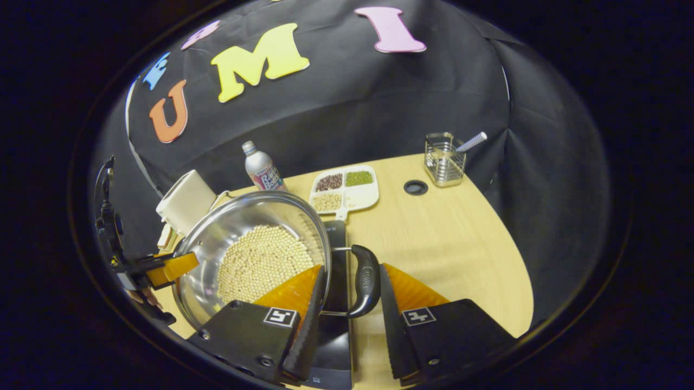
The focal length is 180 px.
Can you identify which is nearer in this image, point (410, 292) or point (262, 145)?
point (410, 292)

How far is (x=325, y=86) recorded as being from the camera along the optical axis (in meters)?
0.43

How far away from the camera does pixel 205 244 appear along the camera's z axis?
20.6 cm

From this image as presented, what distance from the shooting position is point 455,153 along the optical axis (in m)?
0.29

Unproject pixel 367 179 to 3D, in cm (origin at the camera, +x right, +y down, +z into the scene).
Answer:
(4.7, -5.1, 41.0)

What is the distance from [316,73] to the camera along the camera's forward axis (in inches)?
15.40

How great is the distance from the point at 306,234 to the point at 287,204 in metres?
0.05

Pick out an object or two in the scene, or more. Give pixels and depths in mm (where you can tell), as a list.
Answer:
- wire holder [444,160]
- cooktop [337,244]: 250 mm

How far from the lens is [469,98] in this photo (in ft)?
1.29

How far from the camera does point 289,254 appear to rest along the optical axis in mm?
206

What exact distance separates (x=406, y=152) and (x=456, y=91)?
0.34 m

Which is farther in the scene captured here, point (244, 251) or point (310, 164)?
point (310, 164)

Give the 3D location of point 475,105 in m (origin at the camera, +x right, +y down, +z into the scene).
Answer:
(0.461, -0.382, 0.404)

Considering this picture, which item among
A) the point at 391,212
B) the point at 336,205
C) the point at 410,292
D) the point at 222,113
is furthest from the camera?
the point at 222,113

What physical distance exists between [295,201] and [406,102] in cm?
50.2

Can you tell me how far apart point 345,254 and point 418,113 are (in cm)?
53.5

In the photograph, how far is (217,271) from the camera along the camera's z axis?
201 millimetres

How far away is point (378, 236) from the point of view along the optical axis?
290mm
